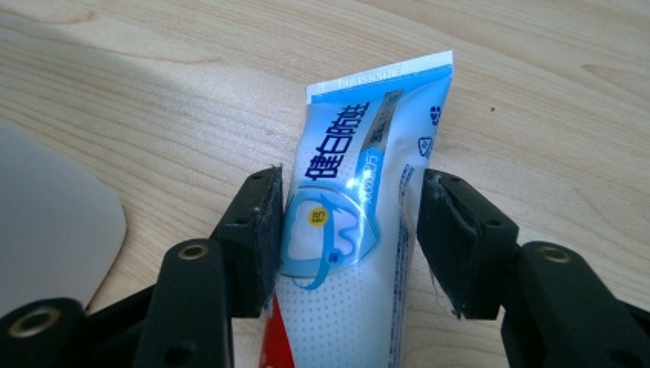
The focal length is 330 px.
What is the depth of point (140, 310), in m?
0.066
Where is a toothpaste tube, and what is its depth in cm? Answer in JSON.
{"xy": [373, 109], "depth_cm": 9.6}
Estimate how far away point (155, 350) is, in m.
0.047
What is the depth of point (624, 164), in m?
0.138
